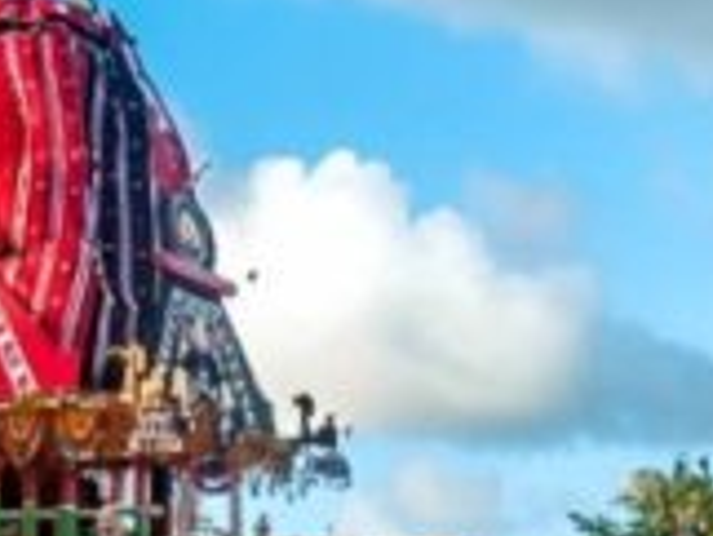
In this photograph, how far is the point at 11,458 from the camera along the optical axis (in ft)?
180

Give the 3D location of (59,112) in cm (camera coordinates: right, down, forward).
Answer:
(-392, -205, 5648)

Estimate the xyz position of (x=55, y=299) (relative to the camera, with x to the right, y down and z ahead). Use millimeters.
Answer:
(-3902, 402, 55370)

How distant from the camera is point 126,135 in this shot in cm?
5759

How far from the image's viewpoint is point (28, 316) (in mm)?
55243

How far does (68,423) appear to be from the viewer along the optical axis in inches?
2130

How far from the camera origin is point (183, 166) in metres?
59.6

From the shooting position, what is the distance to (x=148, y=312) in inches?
2238

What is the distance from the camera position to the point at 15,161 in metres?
56.2

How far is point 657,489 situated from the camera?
69.3 meters

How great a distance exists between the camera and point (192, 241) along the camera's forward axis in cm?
5917
